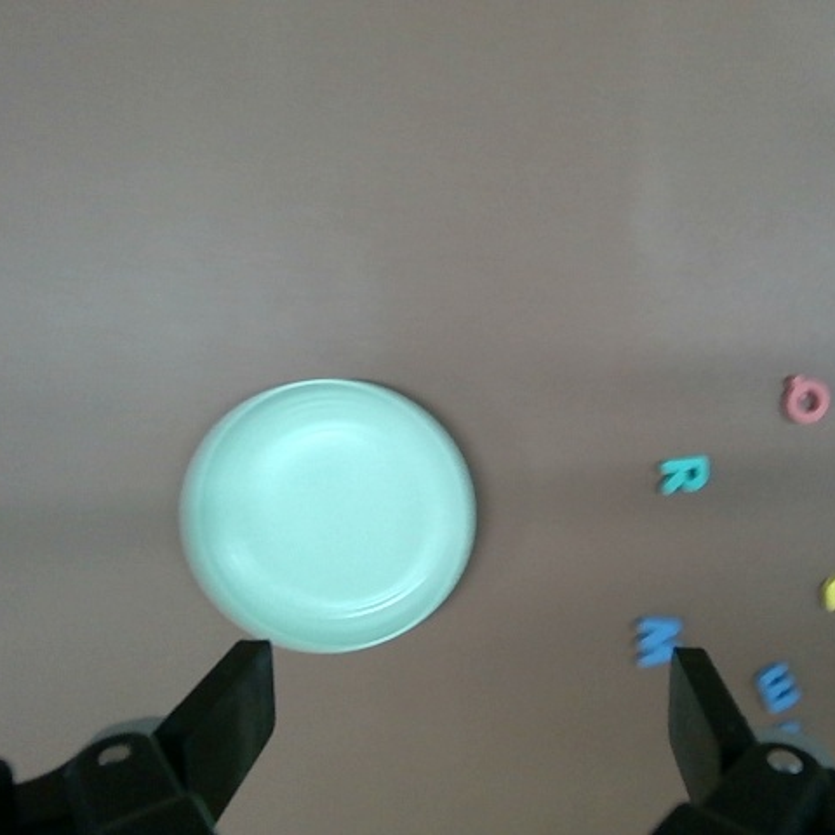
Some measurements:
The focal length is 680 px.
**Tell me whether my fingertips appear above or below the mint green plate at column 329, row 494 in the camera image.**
below

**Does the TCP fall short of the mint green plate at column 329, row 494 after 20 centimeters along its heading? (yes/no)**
yes

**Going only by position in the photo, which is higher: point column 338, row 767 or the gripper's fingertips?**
the gripper's fingertips

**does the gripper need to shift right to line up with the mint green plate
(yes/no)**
no

